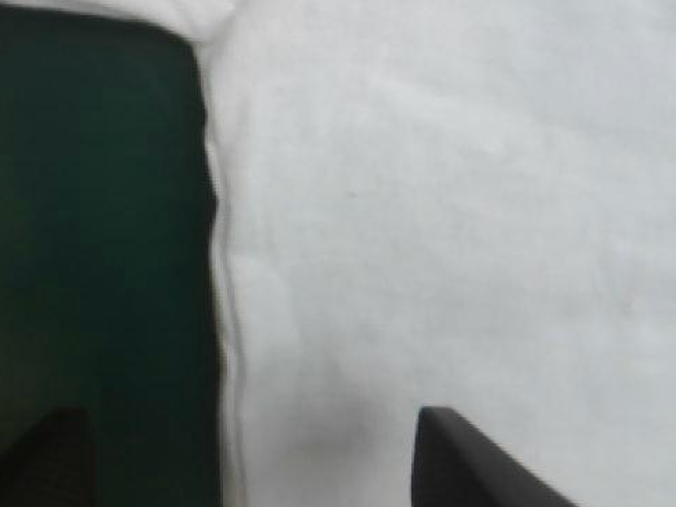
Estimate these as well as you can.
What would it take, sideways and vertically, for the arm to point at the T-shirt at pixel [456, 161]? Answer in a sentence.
Depth aside, aligning with the T-shirt at pixel [456, 161] needs a move of 3.9 centimeters right and 4.5 centimeters up.
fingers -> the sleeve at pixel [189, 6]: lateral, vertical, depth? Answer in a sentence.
My fingers reach the sleeve at pixel [189, 6] once I move 1.3 centimeters left, 7.4 centimeters up and 3.3 centimeters forward.
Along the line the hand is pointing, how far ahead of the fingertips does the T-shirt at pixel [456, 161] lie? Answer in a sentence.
Along the tool axis, the T-shirt at pixel [456, 161] sits beyond the tool tip by 3.3 centimeters.
